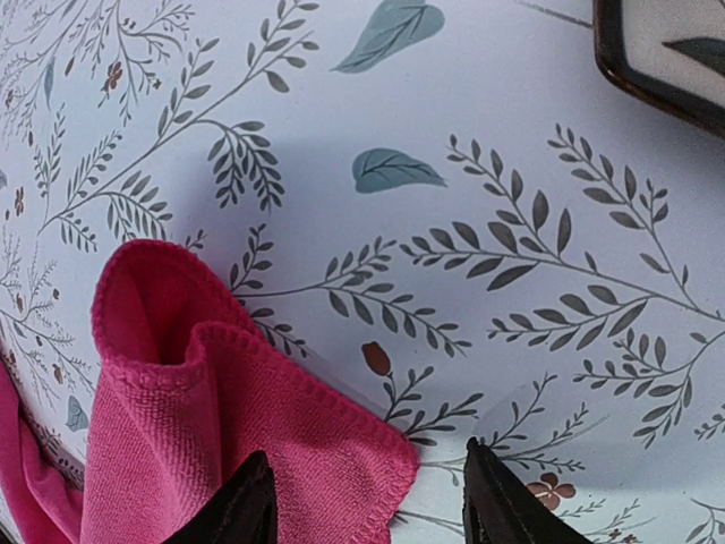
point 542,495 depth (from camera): 8.9 cm
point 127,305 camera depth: 8.6 cm
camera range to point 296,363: 10.7 cm
